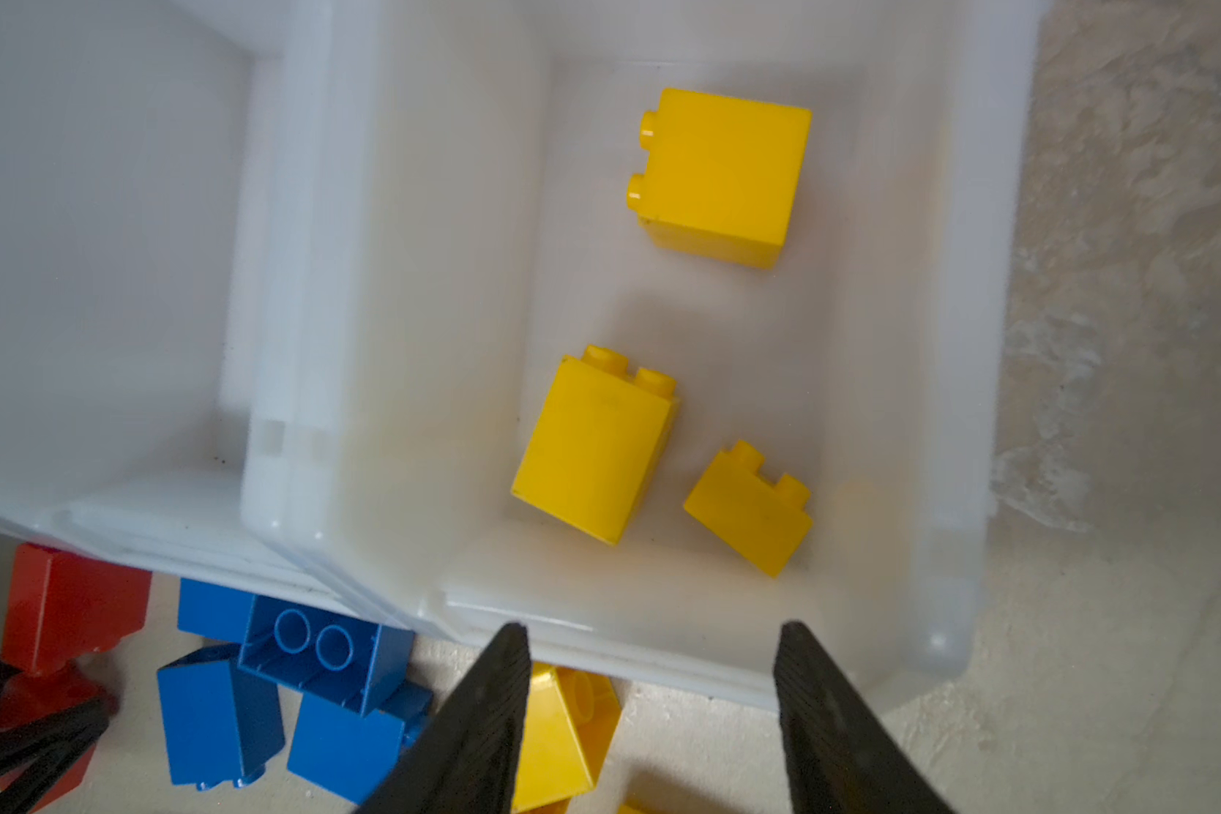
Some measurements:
If someone said the blue lego near (225, 732) is to the right of the yellow brick near (605, 417) in this photo, would they be wrong?
Answer:
yes
To push the blue lego near (225, 732) closer to the yellow block near (713, 192), which way in the camera image should the gripper shove it, right or left?
Answer:
right
